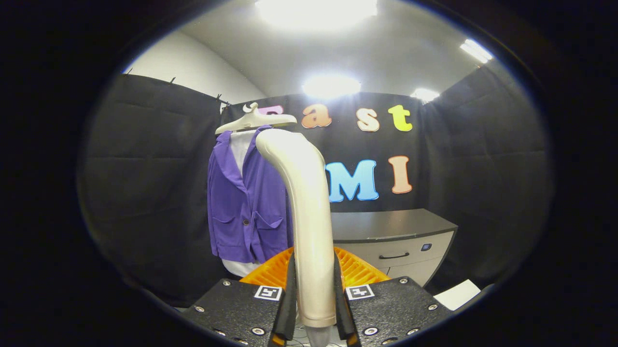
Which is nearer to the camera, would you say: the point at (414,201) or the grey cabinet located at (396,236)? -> The grey cabinet located at (396,236).
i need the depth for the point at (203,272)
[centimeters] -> Around 74.0 cm.
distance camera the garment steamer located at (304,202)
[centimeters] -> Around 12.0 cm.
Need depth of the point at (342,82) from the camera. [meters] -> Around 2.467 m.
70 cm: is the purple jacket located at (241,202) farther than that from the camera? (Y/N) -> N.
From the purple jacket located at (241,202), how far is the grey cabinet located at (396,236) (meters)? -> Around 0.533 m.
